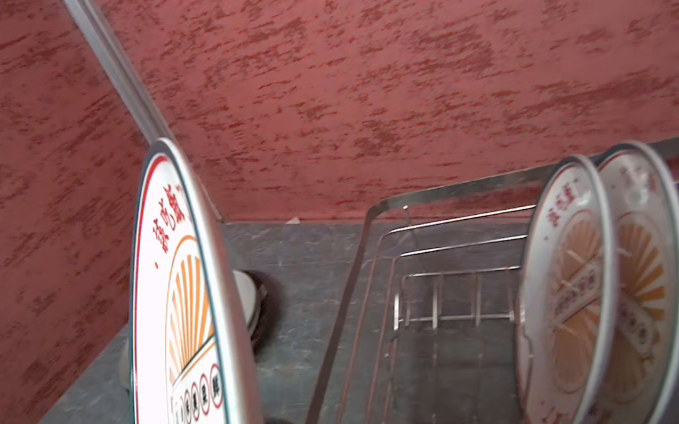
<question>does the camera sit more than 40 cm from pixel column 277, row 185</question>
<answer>yes</answer>
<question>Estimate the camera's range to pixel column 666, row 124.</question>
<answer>45.0 cm</answer>
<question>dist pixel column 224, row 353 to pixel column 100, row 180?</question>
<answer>75.5 cm</answer>
